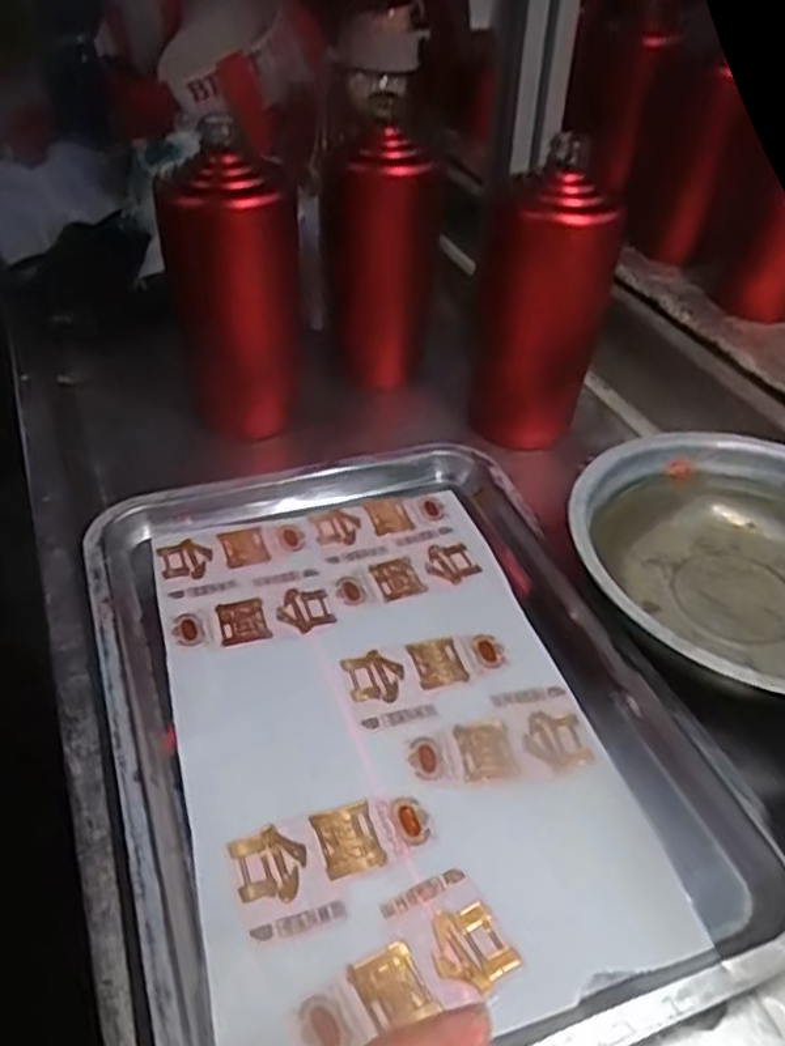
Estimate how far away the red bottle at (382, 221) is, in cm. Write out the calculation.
Edge pixels: (380, 91), (380, 392)
Actual size: about 23.1 cm
Apparent size = 392 - 91 = 301 px
Focal length: about 810 px
Distance from the camera = focal length * actual size / apparent size = 810 * 23.1 / 301 = 62.2 cm
